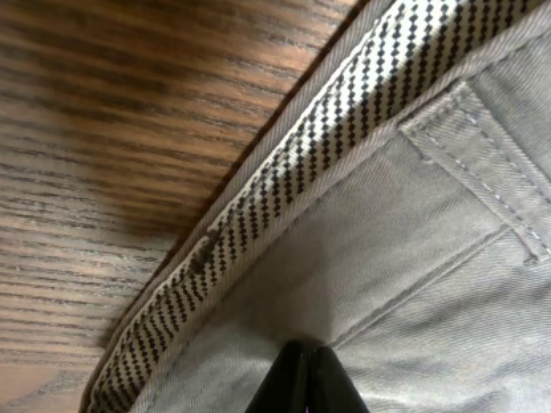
- Camera-to-point at 86,237 range? Use centimetres.
- About 8.1 centimeters from the camera.
- How far off is the point at 260,263 from the point at 153,191? Use centimetres.
- About 2.3 centimeters apart.
- how far away is the point at 260,263 from the camera in this shot
Use centimetres.
- 8.1 centimeters from the camera.
- Estimate the camera's range to the point at 153,191. Use centimetres.
- About 7.7 centimeters.
